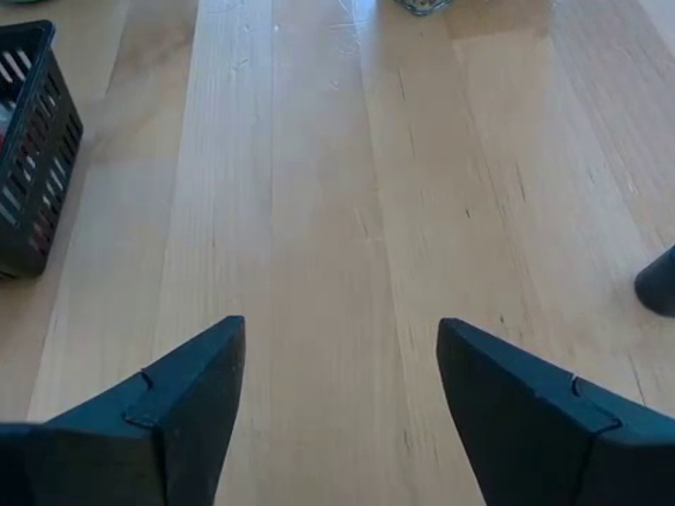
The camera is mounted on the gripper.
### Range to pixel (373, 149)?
about 21.0 centimetres

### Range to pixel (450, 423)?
about 15.2 centimetres

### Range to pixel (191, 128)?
about 22.5 centimetres

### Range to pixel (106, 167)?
about 21.6 centimetres

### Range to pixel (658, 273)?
about 15.9 centimetres

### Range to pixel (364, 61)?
about 23.9 centimetres

